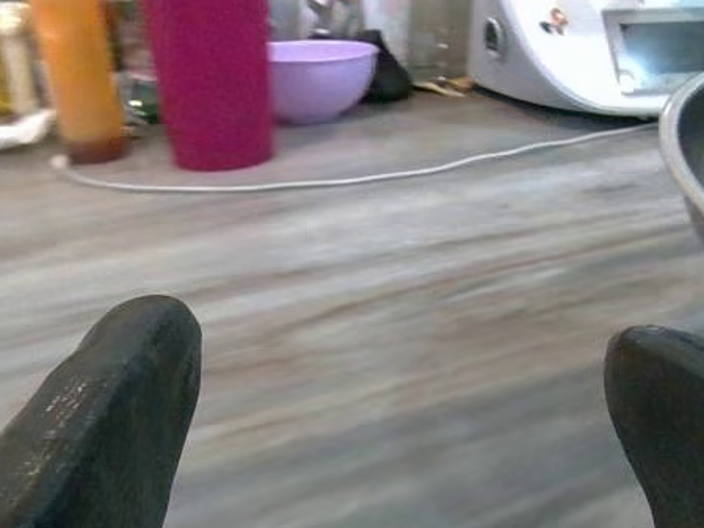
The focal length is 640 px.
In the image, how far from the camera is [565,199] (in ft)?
1.415

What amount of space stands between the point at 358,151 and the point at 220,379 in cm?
32.0

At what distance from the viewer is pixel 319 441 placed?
22.3 centimetres

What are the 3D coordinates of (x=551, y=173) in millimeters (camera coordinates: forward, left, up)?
(481, -149, 68)

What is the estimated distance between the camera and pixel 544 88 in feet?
1.879

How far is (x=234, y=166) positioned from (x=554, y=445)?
354 mm

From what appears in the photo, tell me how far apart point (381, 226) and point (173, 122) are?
0.663 feet

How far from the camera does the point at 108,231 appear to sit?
398 millimetres

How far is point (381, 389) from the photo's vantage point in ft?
0.815

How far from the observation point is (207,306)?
0.310 m

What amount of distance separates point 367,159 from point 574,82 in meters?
0.204

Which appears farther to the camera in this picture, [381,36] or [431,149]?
[381,36]

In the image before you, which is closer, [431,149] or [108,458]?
[108,458]

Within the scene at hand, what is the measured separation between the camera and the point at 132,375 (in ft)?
0.247

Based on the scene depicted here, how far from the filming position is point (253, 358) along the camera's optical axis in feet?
0.881

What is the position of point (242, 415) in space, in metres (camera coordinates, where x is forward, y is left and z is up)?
(0.236, 0.041, -0.057)

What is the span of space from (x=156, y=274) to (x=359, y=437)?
0.552 ft

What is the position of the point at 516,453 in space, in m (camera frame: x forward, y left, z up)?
(0.216, -0.057, -0.065)

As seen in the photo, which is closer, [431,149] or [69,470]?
[69,470]

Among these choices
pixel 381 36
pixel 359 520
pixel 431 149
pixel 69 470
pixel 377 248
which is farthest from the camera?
pixel 381 36

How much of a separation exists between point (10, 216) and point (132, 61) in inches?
9.17

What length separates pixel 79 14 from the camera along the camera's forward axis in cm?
49.3

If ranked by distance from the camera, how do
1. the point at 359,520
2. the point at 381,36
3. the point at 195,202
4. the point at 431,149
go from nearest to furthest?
the point at 359,520
the point at 195,202
the point at 431,149
the point at 381,36
